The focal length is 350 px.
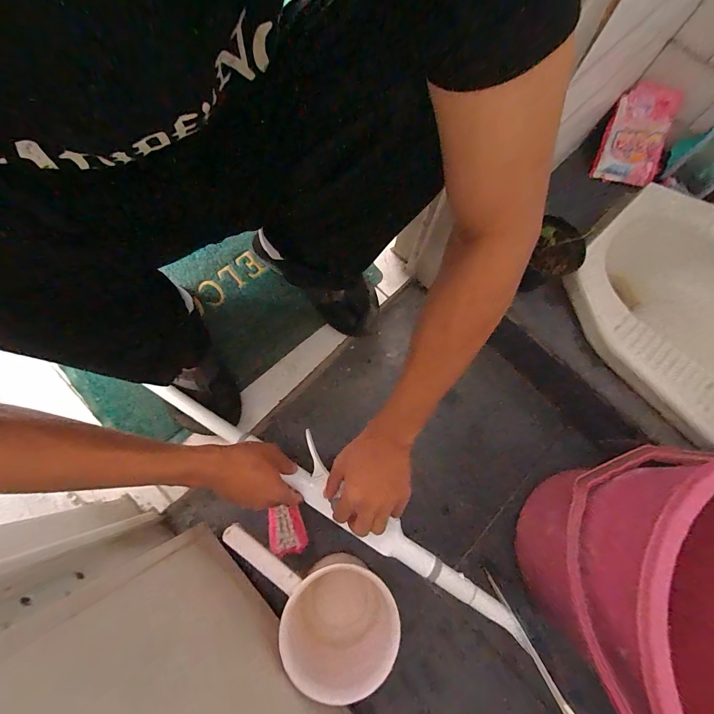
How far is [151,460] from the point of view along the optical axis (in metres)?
0.33

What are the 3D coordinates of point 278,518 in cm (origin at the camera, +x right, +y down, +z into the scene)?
(-11.9, 24.6, 52.8)

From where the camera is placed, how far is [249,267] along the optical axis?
63.4cm

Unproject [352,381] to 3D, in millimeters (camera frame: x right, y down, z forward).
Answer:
(-9, 46, 632)

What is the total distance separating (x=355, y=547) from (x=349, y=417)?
20.8 centimetres

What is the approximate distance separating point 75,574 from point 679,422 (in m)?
0.78

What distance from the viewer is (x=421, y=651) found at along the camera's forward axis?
52.4 centimetres

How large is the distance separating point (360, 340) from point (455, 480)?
0.980ft

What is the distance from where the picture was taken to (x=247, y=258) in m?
0.64

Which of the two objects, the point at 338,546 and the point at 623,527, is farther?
the point at 338,546

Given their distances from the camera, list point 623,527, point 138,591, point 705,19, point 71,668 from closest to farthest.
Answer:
1. point 71,668
2. point 138,591
3. point 623,527
4. point 705,19

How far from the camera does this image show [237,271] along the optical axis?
2.073 ft

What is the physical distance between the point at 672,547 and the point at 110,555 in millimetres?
569

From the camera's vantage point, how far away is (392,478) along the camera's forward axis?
0.39 m

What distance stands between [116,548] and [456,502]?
0.49m

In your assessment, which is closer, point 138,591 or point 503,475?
point 138,591

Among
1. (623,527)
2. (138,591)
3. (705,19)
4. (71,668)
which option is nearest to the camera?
(71,668)

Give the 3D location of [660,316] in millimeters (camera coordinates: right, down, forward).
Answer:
(573, -77, 654)

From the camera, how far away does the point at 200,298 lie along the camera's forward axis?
61.3 cm

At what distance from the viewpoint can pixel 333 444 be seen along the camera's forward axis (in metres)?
0.59

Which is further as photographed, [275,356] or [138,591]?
[275,356]

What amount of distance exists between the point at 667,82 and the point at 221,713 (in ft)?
3.35

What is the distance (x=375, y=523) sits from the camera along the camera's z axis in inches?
15.60
